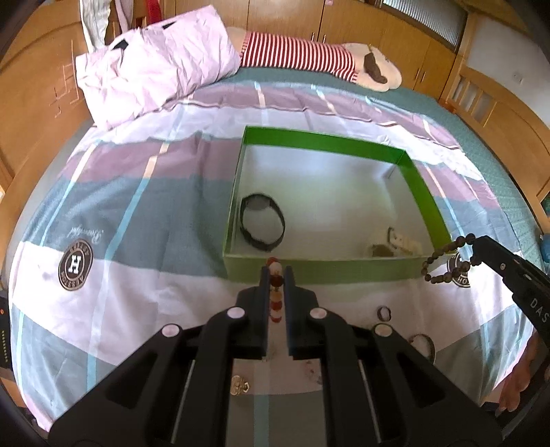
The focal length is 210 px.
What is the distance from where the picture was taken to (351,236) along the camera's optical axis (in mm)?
274

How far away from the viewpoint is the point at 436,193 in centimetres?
35.7

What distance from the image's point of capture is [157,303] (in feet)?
0.64

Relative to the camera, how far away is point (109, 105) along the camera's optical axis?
34.4 cm

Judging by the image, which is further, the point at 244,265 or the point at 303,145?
the point at 303,145

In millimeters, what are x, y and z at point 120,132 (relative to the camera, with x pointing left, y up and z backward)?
(367, 206, -371)

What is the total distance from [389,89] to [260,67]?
2.085ft

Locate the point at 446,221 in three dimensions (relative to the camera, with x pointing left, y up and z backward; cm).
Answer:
(-33.5, -0.4, -31.4)

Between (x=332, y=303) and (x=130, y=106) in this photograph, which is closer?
(x=332, y=303)

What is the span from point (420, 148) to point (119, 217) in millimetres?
681

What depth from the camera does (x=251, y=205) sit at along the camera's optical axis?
27.4 cm

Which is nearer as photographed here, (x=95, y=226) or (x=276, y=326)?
(x=276, y=326)

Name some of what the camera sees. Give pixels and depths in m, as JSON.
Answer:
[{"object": "box", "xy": [320, 272], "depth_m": 0.197}]

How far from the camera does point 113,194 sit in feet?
0.89

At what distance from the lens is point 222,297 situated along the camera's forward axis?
0.21 m

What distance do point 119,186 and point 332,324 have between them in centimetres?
36.6

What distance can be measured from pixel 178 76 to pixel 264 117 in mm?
276

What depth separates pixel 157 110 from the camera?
440 mm
